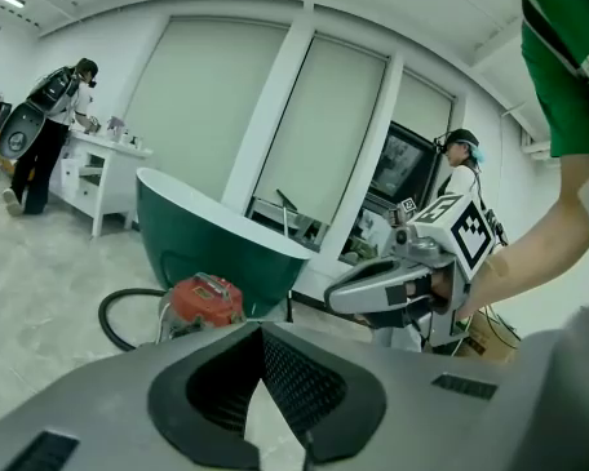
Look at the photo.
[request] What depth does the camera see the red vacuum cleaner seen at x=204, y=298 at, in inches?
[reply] 20.8 inches
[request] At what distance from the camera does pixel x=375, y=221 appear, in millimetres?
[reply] 1926 millimetres
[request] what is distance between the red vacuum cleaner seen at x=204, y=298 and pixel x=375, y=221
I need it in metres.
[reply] 1.787 metres
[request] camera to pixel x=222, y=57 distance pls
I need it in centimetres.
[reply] 145.7 centimetres
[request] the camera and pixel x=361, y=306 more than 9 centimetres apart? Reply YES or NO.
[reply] YES
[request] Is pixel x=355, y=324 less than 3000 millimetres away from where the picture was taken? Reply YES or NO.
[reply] YES
